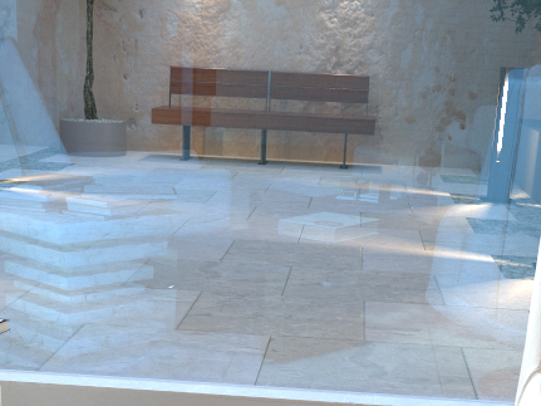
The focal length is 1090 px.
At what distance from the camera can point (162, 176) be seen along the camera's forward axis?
2.55 meters

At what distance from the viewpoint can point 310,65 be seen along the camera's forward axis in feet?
8.19

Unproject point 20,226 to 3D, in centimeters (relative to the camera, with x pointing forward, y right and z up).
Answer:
(259, -58, -6)

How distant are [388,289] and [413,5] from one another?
0.61 meters

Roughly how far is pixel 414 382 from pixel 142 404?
2.13ft

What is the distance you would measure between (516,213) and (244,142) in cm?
63

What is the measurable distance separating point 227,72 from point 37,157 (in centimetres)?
48

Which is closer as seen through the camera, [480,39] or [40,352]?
[480,39]

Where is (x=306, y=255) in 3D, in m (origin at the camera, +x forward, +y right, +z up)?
(2.55, 0.08, -0.12)

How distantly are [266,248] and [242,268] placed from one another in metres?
0.07

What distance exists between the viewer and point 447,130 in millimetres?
2486

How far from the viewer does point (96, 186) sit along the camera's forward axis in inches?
101

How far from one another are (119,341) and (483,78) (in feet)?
3.34

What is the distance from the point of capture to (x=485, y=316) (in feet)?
8.30

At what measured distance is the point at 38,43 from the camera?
2538mm

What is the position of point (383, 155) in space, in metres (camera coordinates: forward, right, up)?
(2.51, 0.25, 0.10)

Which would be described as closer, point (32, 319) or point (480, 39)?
point (480, 39)

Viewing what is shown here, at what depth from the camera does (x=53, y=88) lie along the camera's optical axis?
100 inches

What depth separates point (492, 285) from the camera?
8.27 feet

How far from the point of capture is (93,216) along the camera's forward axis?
2.58m
